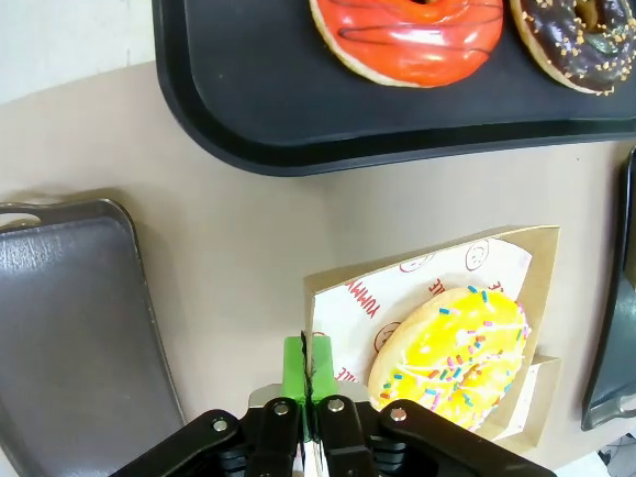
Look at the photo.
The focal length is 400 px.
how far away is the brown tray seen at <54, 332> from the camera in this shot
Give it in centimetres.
The estimated depth of the brown tray seen at <54, 332> from the camera is 33.0 centimetres.
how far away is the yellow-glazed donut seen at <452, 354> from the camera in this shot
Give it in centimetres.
The estimated depth of the yellow-glazed donut seen at <452, 354> from the camera is 16.1 centimetres.
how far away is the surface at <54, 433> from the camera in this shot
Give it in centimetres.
The estimated depth of the surface at <54, 433> from the camera is 36.1 centimetres.
